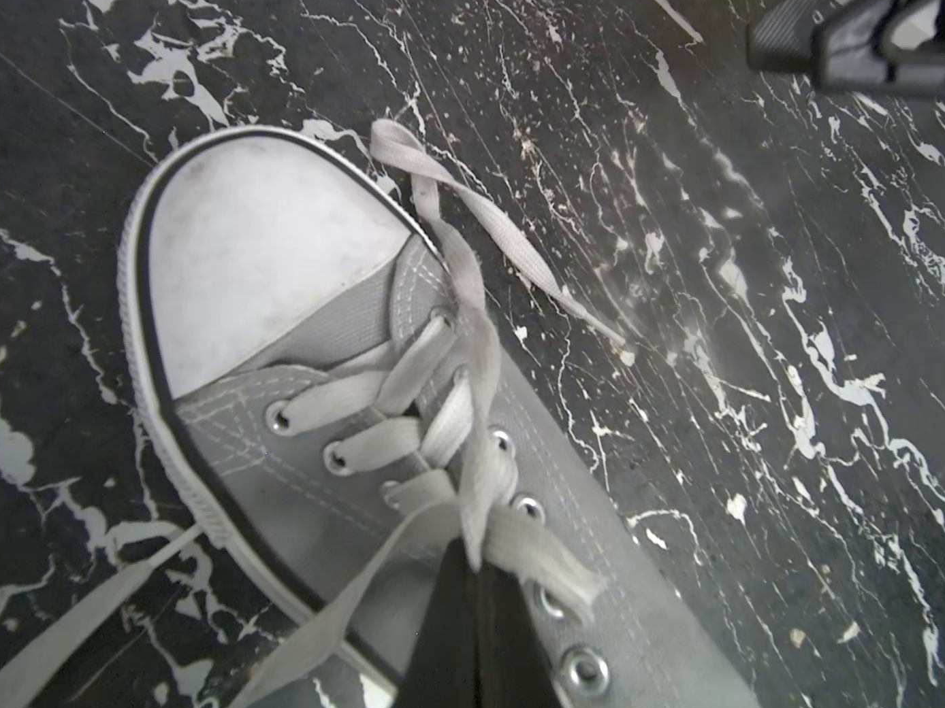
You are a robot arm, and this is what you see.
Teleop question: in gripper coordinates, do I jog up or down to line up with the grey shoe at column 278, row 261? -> up
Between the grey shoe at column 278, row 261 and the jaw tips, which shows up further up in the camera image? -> the grey shoe at column 278, row 261
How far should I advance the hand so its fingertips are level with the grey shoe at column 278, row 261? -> 0.041 m
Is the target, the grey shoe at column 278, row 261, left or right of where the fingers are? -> left
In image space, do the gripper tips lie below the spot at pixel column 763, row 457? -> yes
